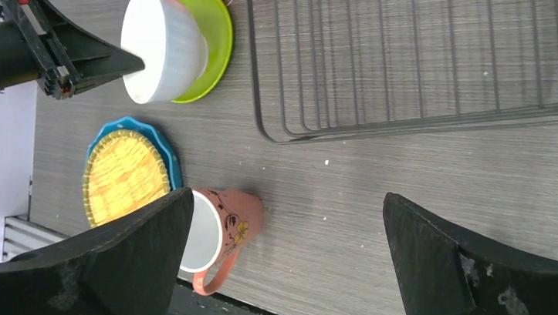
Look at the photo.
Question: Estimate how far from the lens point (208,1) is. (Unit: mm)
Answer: about 420 mm

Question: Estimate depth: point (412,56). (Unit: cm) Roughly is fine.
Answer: about 32 cm

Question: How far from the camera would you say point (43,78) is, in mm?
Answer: about 341 mm

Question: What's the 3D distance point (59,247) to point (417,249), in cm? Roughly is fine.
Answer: about 10 cm

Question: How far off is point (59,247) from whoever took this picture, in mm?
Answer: about 86 mm

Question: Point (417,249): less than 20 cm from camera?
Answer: yes

